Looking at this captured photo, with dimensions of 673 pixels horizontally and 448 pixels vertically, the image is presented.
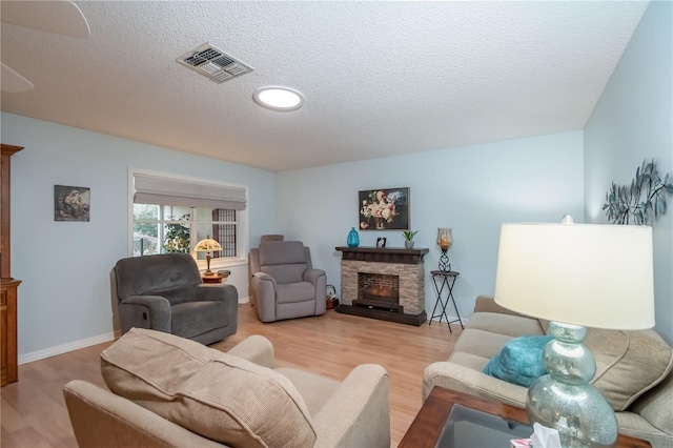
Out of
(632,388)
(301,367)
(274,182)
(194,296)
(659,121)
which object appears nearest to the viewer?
(632,388)

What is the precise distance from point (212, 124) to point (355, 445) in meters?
2.90

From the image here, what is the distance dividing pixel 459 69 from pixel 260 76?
131cm

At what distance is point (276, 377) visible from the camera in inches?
29.9

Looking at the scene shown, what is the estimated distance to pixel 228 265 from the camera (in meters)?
4.66

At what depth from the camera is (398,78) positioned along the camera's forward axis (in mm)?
2066

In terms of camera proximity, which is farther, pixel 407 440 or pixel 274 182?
pixel 274 182

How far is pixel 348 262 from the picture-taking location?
4383mm

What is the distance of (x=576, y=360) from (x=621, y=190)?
160cm

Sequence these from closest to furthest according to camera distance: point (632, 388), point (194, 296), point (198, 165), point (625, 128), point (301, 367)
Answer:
1. point (632, 388)
2. point (625, 128)
3. point (301, 367)
4. point (194, 296)
5. point (198, 165)

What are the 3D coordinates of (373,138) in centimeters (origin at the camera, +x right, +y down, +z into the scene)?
(43, -99, 346)

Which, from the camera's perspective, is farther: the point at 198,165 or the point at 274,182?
the point at 274,182

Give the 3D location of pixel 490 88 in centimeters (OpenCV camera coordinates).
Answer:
(114, -100, 223)

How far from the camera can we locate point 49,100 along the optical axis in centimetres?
242

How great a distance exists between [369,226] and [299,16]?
3.25m

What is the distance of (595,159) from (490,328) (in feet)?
5.88

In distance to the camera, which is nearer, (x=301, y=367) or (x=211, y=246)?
(x=301, y=367)

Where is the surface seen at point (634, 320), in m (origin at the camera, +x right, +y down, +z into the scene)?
(0.75, 0.24, 0.76)

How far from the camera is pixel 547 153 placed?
3.36 m

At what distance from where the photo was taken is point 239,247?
499 cm

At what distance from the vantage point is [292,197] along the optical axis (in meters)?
5.30

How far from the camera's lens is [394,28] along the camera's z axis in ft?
5.13

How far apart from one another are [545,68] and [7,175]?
13.4 ft
